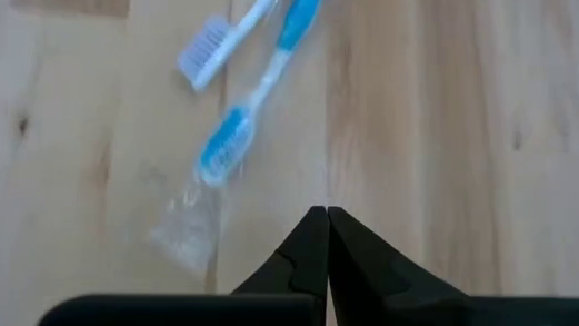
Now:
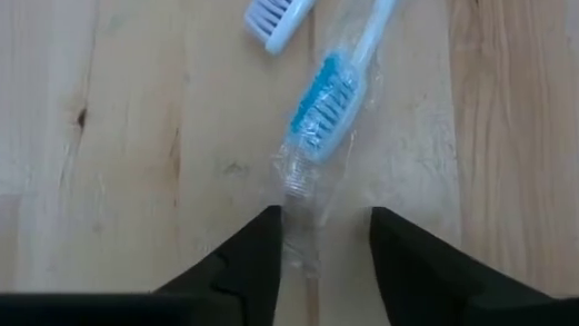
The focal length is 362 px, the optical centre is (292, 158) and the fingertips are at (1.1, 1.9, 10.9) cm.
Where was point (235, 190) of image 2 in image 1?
[154, 195]
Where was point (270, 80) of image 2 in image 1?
[192, 112]
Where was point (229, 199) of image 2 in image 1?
[149, 201]
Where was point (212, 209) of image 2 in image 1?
[134, 209]
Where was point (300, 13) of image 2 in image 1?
[216, 67]
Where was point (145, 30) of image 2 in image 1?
[87, 59]
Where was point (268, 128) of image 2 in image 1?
[185, 149]
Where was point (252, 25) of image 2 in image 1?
[182, 68]
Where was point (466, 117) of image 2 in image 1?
[334, 147]
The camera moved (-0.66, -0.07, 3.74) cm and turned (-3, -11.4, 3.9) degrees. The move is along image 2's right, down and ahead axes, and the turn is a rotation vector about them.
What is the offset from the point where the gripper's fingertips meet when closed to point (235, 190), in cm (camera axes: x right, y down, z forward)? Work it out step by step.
In image 1: (154, 195)
Lens distortion: small
With the camera's turn undone = (154, 195) rotated by (3, 11.4, -3.9) degrees = (234, 181)
Shift in y = 181 - 190 = -9 px, too small to triangulate
Estimated depth ≈ 11.3 cm
Right of the camera = (x - centre x) * depth / focal length = (235 - 292) * 11.3 / 362 = -1.8 cm
Down from the camera = (y - centre y) * depth / focal length = (190 - 158) * 11.3 / 362 = 1.0 cm
Offset = (right, down, depth) - fingertips = (-1.8, 1.0, 11.3) - (1.1, 1.9, 10.9) = (-2.9, -0.9, 0.4) cm
Would closing now pinch that exact spot? maybe
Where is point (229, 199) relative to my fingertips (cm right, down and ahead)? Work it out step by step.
In image 1: (149, 201)
Lens distortion: small, but there's too little parallax to triangulate reliably
Estimated depth ≈ 11.3 cm
Right of the camera = (x - centre x) * depth / focal length = (229 - 292) * 11.3 / 362 = -2.0 cm
Down from the camera = (y - centre y) * depth / focal length = (199 - 158) * 11.3 / 362 = 1.3 cm
Offset = (right, down, depth) - fingertips = (-2.0, 1.3, 11.3) - (1.1, 1.9, 10.9) = (-3.1, -0.6, 0.4) cm
Would closing now pinch that exact spot? maybe
